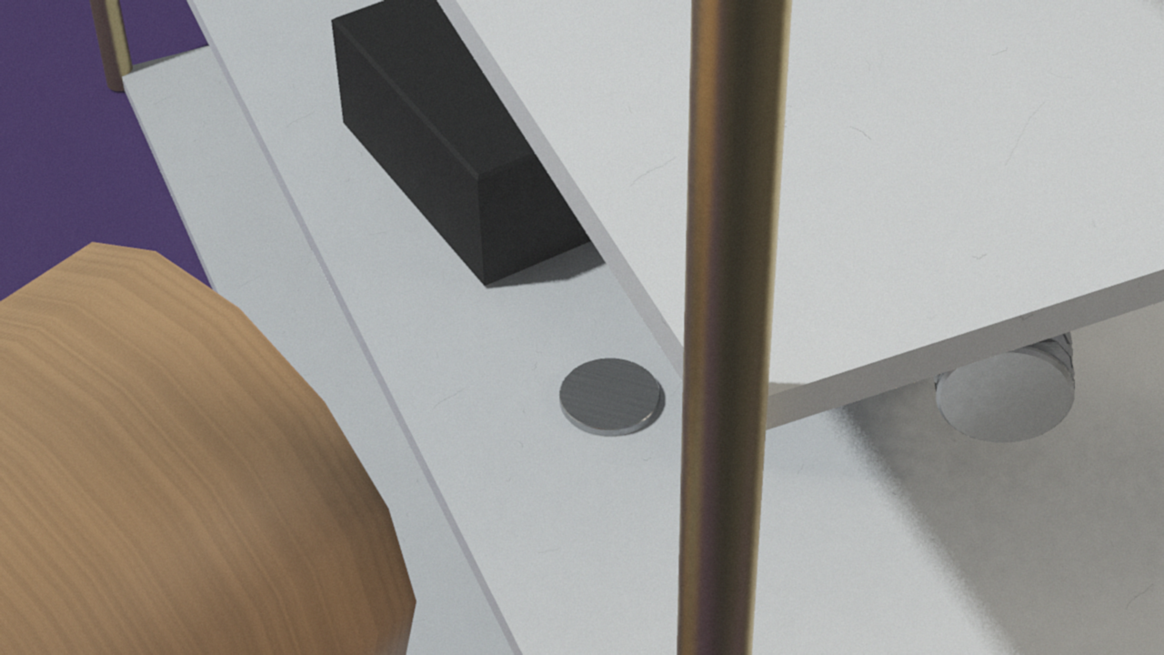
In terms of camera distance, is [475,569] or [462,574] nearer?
[475,569]

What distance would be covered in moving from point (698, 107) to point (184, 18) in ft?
1.91

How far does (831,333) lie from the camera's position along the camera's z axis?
25.7 centimetres

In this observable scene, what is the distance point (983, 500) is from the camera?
415 millimetres

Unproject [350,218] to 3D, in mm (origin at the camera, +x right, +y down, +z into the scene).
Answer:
(-51, -24, 477)

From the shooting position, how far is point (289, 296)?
2.153 feet

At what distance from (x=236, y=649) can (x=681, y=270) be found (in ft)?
0.23

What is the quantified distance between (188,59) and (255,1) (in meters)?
0.21

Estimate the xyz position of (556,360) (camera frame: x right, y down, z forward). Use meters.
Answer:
(-0.005, 0.007, 0.444)

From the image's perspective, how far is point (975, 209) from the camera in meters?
0.27

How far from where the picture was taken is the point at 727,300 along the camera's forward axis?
0.23 meters

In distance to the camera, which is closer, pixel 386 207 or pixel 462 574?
pixel 386 207

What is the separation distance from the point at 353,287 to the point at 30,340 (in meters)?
0.21

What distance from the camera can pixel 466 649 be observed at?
1.834 ft

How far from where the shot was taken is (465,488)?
1.377ft

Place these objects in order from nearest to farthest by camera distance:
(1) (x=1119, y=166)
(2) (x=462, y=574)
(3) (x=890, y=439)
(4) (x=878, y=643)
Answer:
(1) (x=1119, y=166) < (4) (x=878, y=643) < (3) (x=890, y=439) < (2) (x=462, y=574)

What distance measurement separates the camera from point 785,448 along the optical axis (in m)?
0.43

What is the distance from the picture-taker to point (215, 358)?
24.7 cm

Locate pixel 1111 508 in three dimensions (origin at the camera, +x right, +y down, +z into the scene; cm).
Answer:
(10.0, 3.4, 41.3)

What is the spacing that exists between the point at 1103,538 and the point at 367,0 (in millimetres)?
231

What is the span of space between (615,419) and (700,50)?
8.82 inches

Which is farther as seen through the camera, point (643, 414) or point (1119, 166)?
point (643, 414)

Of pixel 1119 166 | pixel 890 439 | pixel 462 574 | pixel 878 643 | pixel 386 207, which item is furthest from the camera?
pixel 462 574
